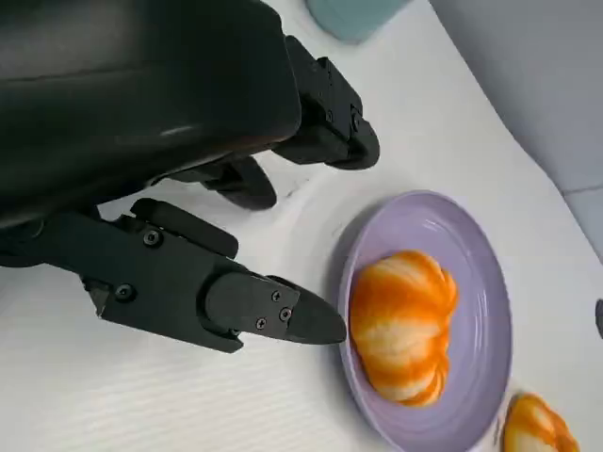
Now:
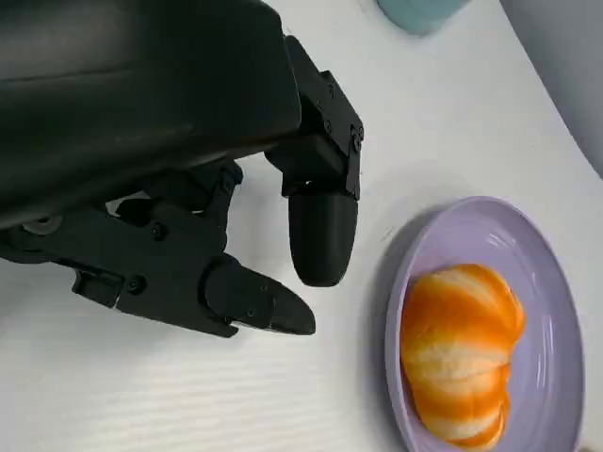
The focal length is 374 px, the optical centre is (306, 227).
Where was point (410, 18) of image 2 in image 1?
[345, 31]
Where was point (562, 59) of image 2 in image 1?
[489, 53]
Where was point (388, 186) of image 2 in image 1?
[334, 188]
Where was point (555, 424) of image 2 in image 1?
[489, 378]
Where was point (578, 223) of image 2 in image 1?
[510, 202]
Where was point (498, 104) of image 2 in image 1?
[433, 100]
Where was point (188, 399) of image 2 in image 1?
[170, 391]
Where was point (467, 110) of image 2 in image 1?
[404, 110]
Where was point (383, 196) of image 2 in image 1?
[330, 197]
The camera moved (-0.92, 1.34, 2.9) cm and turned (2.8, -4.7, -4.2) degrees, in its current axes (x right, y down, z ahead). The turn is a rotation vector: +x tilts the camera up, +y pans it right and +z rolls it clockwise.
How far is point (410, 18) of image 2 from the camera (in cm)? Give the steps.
Same point in image 1: (345, 31)
Lens distortion: small
Corrected for the turn = (345, 31) rotated by (-2.8, 4.7, 4.2) degrees = (389, 56)
Shift in y = 56 - 18 = 38 px
Pixels from centre = 56 - 227 = -171 px
Depth = (focal length · move down - pixels from centre · move ahead) / shift = (374 · 1.34 - (-171) · 2.9) / 38 = (501.16 - (-495.9)) / 38 = 997.06 / 38 = 26.2 cm
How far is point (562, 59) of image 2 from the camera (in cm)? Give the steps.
Same point in image 1: (489, 53)
Lens distortion: small
Corrected for the turn = (489, 53) rotated by (-2.8, 4.7, 4.2) degrees = (536, 83)
Shift in x = 536 - 562 = -26 px
Pixels from centre = 536 - 306 = 230 px
Depth = (focal length · move right - pixels from centre · move ahead) / shift = (374 · (-0.92) - 230 · 2.9) / (-26) = (-344.08 - 667) / (-26) = -1011.08 / (-26) = 38.9 cm
